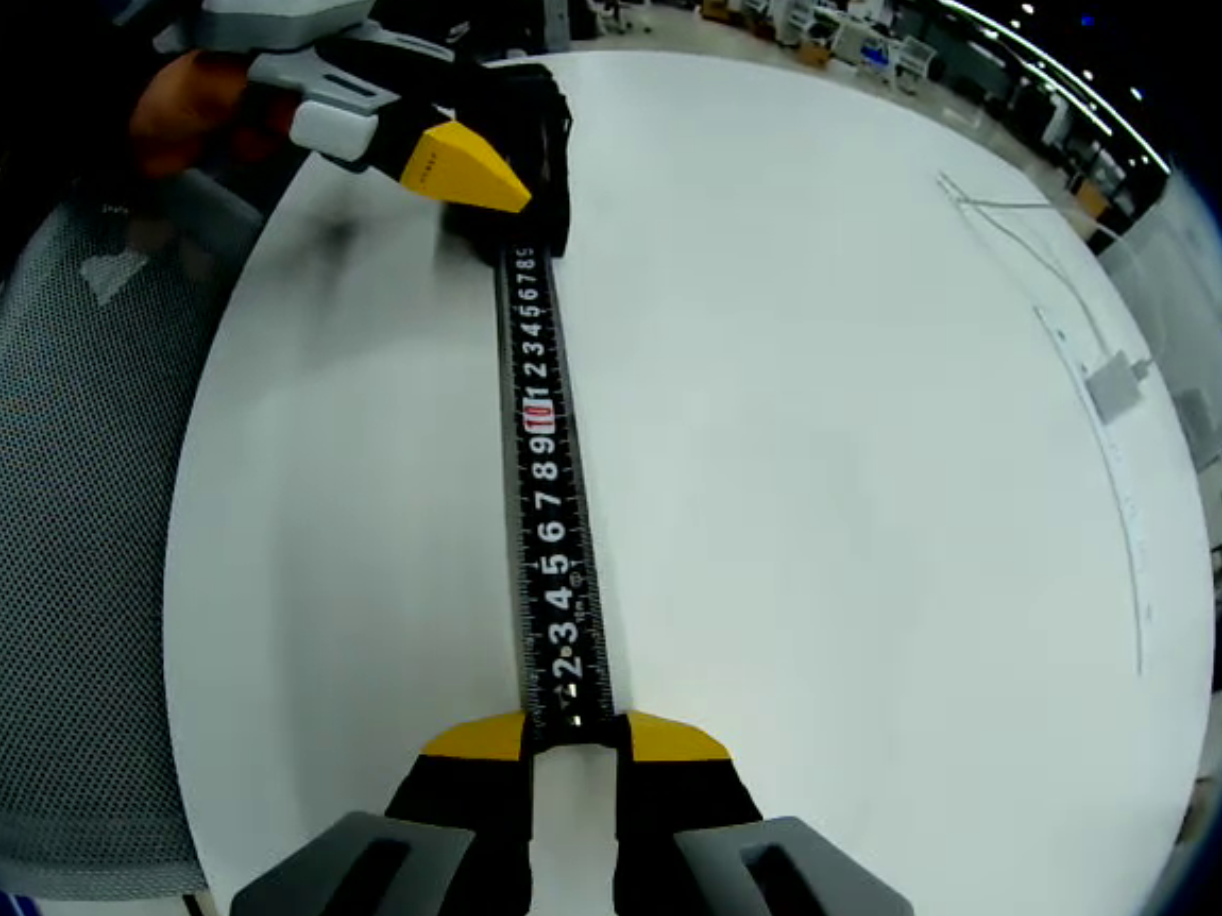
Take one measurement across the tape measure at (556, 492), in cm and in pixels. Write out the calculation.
Actual size ≈ 2.2 cm
Opposite edges: (509, 498), (583, 489)
Size in the image = √((583 - 509)² + (498 - 489)²) = 75 px
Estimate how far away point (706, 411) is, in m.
0.153
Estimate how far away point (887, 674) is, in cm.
12.0
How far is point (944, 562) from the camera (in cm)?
13.0
